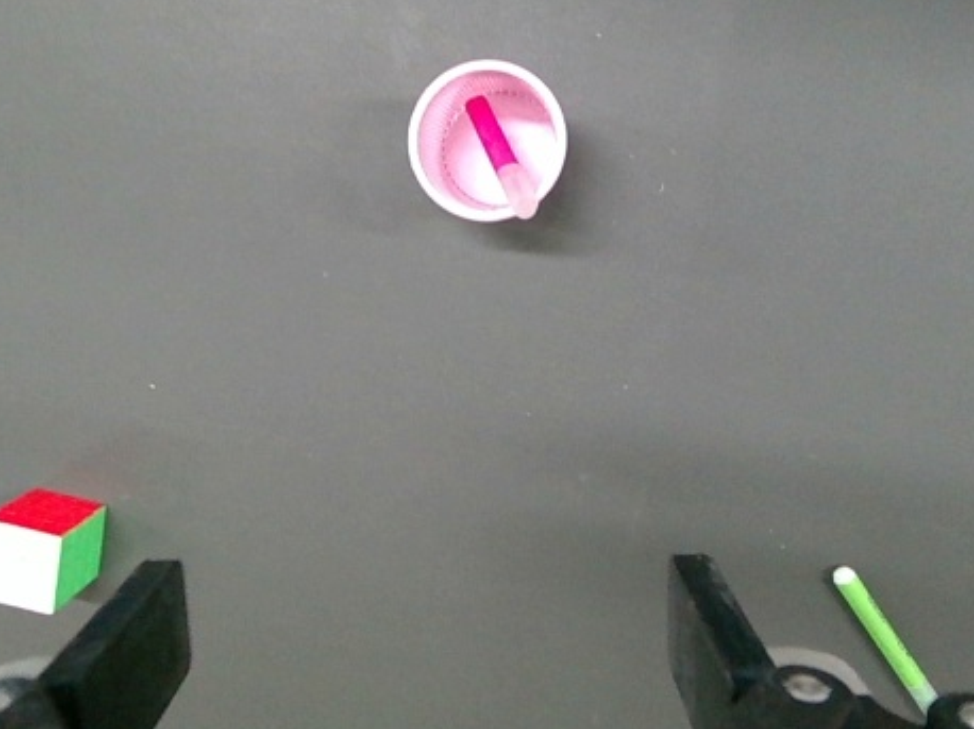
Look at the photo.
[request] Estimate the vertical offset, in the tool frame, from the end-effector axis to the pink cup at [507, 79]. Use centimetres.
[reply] Move 16.4 cm up.
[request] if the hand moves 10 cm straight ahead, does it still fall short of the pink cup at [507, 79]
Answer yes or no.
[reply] yes
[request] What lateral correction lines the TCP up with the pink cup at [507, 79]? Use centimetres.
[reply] Roughly 2.4 cm to the right.
